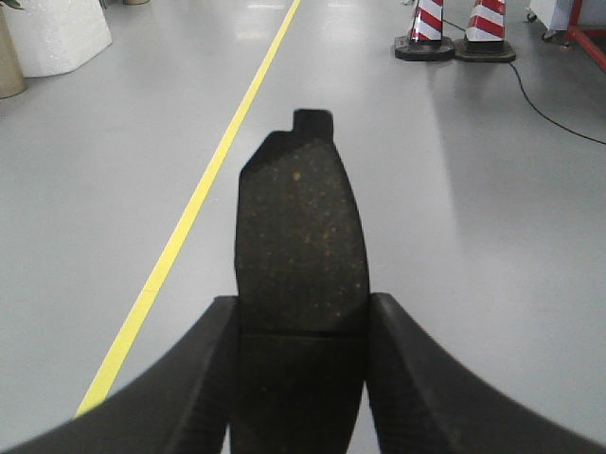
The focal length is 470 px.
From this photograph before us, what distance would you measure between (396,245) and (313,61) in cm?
175.3

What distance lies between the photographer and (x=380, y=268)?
1511 mm

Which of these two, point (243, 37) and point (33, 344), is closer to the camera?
point (33, 344)

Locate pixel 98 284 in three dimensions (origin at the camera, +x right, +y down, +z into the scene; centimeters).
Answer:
(-65.0, 22.2, 149.7)

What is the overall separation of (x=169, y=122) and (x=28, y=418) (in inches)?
60.92

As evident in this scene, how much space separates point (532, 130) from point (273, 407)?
92.39 inches

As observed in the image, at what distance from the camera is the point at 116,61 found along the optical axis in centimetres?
306.9

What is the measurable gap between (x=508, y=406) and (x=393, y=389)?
0.026 metres

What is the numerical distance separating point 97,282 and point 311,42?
2358mm

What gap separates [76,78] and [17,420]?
228.9cm

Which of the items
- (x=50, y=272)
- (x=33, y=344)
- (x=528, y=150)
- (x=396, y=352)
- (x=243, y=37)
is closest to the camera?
(x=396, y=352)

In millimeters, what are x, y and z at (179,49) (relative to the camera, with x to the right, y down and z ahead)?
(-844, -1133, 3223)

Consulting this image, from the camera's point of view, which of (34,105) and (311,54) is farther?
(311,54)

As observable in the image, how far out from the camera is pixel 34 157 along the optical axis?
213.7cm

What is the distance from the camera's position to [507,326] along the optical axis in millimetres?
1318

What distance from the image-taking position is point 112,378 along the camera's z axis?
48.30 inches

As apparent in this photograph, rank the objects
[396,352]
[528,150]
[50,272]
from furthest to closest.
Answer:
[528,150] → [50,272] → [396,352]

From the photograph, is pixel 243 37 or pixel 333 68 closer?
pixel 333 68

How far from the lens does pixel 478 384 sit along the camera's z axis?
0.082 metres

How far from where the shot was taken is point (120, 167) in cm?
203.9

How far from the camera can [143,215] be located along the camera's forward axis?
1.770 m

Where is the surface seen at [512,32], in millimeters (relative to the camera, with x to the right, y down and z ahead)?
(1449, -1261, 3257)

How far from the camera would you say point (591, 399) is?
3.735 feet
